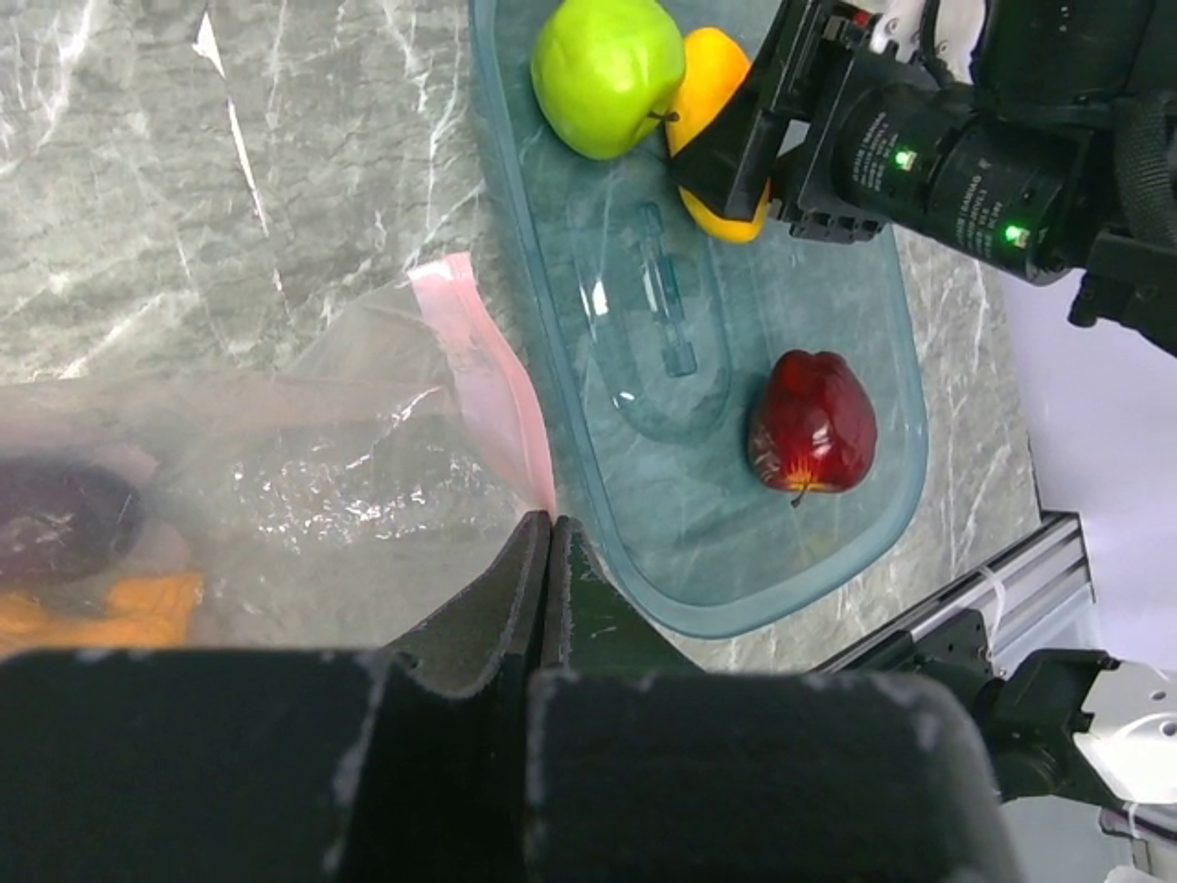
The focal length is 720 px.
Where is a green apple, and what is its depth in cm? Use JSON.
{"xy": [607, 56], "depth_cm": 34.1}
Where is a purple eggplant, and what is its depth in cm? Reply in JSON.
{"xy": [70, 516], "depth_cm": 27.9}
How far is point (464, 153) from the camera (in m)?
0.38
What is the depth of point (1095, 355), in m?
0.64
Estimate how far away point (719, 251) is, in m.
0.46
